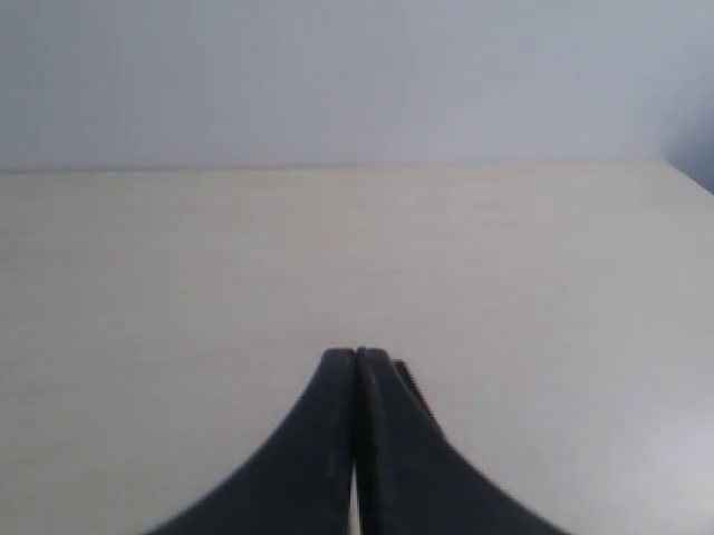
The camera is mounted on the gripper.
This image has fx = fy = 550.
From the look of it, the point at [427, 518] is 6 centimetres from the camera.
The camera is separated from the point at [169, 81] by 58 centimetres.
Seen from the camera, the point at [646, 223] lies at a depth of 77 centimetres.
The image puts the point at [346, 301] at a depth of 54 centimetres.
In terms of distance to the camera, between the point at [174, 338] and the point at [630, 323] the larger belongs to the point at [630, 323].
